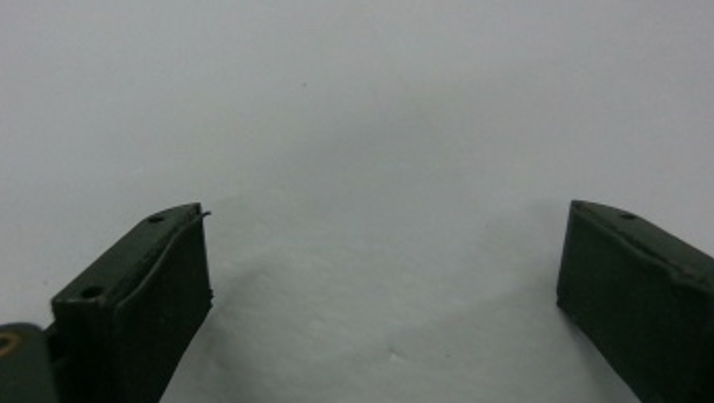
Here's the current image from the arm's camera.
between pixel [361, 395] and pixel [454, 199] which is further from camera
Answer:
Pixel [454, 199].
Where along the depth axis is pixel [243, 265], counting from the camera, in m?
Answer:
Approx. 0.109 metres.
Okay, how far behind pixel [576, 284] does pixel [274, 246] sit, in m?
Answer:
Approx. 0.027 metres.
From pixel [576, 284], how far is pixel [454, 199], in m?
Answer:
Approx. 0.039 metres.
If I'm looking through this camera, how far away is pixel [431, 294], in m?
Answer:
Approx. 0.104 metres.
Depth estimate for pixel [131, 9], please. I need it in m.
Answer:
Approx. 0.159 metres.
